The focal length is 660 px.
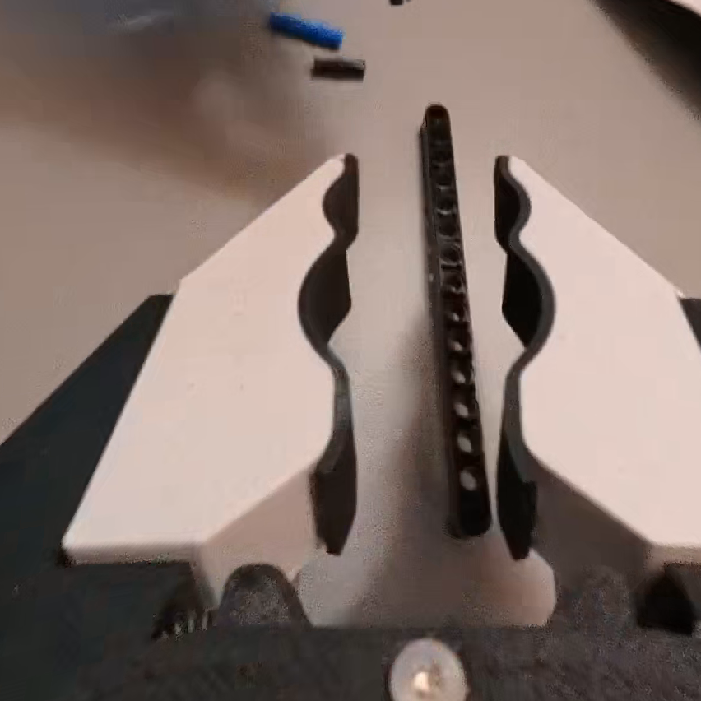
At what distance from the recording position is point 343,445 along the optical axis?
0.258 feet

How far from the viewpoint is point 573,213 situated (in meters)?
0.105

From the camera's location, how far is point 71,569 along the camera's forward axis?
0.228 ft

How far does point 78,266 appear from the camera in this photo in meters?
0.179

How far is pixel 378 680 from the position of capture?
5.6cm

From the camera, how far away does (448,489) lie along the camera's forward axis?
0.167 meters

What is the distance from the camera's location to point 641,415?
75 millimetres

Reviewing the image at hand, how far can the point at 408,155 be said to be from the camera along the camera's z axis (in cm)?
19.2
